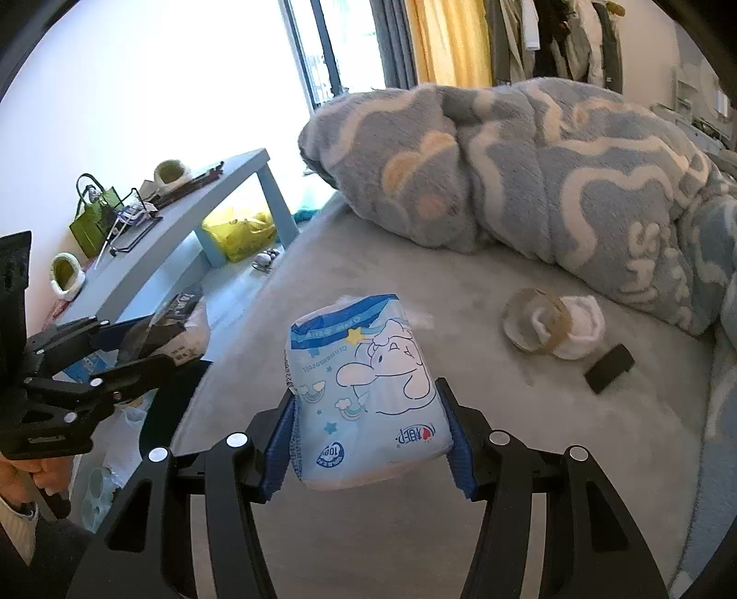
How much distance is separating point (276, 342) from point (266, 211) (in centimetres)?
113.0

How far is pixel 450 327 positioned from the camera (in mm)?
206

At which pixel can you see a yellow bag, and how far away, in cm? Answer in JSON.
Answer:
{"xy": [238, 231], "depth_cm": 108.7}

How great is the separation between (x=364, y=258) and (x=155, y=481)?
245mm

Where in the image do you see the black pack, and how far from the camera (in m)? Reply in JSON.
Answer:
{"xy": [171, 331], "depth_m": 0.125}

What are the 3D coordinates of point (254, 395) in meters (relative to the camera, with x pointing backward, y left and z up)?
(-0.184, 0.080, -0.060)

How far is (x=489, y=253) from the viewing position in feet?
0.850

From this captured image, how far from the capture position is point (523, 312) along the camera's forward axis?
18.6 centimetres

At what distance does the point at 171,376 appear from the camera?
0.413 ft

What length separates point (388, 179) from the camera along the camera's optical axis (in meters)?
0.212

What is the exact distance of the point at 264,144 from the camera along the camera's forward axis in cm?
142.6

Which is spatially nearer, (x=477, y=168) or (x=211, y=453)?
(x=211, y=453)

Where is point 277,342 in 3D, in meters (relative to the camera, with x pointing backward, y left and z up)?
(-0.216, 0.072, -0.025)

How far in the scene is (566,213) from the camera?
0.174 meters

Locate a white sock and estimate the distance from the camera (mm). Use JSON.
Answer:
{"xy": [582, 328], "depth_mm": 152}

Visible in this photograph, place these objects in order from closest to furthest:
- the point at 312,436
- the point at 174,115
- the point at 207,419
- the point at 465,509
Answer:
the point at 312,436
the point at 465,509
the point at 207,419
the point at 174,115

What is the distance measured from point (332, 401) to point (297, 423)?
0.017m

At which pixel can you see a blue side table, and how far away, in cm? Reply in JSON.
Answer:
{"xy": [185, 217], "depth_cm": 49.0}

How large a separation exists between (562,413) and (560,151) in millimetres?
215

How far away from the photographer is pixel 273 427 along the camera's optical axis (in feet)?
0.276

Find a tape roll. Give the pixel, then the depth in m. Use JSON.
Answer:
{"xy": [536, 323], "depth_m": 0.169}

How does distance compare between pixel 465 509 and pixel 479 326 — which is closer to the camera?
pixel 465 509
